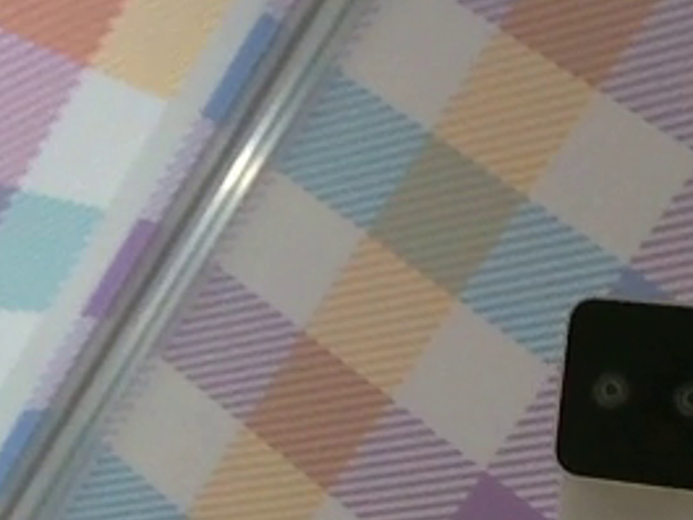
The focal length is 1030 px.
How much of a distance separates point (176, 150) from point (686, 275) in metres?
0.374

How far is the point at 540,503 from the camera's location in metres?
0.698

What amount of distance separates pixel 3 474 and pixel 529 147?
0.486 metres

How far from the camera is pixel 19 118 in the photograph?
636 mm

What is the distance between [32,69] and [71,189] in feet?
0.350

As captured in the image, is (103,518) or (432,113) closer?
(432,113)

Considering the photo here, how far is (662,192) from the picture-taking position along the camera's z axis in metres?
0.686

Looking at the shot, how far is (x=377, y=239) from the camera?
76.8 cm

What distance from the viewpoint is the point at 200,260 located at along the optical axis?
2.673 ft

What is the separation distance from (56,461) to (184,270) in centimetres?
18.6

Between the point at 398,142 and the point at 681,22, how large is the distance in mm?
215

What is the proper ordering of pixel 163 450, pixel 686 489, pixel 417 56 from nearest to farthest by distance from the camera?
pixel 686 489, pixel 417 56, pixel 163 450

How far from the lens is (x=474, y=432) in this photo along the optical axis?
2.371ft

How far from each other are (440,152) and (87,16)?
0.845 feet

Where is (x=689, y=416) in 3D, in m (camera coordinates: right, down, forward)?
(0.075, 0.034, 0.217)

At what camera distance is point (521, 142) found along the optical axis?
0.730 meters

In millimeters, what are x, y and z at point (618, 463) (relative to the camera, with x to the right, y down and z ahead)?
(60, 45, 220)

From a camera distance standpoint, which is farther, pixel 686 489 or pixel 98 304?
pixel 98 304

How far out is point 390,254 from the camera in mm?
762

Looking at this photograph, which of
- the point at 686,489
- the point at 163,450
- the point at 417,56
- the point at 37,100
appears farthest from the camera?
the point at 163,450

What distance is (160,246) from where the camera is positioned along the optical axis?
81.0 centimetres

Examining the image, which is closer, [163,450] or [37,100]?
[37,100]

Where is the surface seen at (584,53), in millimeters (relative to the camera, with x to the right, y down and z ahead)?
(166, -143, 718)
